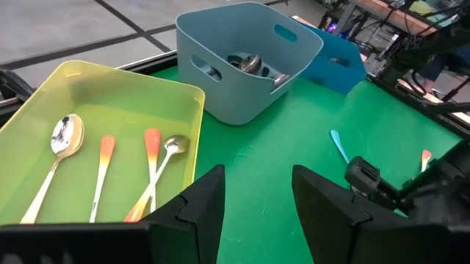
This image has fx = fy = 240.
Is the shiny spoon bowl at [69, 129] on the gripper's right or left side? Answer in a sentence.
With respect to the fingers, the shiny spoon bowl at [69, 129] is located on the left.

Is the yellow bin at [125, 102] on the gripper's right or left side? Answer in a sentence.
With respect to the fingers, the yellow bin at [125, 102] is located on the left.

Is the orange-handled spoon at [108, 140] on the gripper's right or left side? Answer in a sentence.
With respect to the fingers, the orange-handled spoon at [108, 140] is located on the left.

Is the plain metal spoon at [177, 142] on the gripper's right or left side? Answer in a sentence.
With respect to the fingers, the plain metal spoon at [177, 142] is located on the left.

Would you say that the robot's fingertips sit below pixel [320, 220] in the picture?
Nope.

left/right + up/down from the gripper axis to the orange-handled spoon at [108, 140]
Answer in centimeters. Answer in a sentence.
The gripper should go 18.1 cm to the left and 5.9 cm down.

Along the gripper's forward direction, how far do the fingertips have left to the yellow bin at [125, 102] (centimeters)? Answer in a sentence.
Ignoring sideways offset, the yellow bin at [125, 102] is ahead of the fingertips along the gripper's axis by 24.8 cm.

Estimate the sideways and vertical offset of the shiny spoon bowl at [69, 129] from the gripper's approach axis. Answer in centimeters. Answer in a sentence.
It's 21.6 cm to the left and 3.7 cm down in the gripper's frame.

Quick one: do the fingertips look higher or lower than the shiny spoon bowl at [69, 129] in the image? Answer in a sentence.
The fingertips are lower in the image.

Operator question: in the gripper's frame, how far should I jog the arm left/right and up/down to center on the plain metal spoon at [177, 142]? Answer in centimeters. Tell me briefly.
It's 9.6 cm to the left and 7.1 cm down.

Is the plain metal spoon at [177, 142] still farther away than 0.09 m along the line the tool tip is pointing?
yep

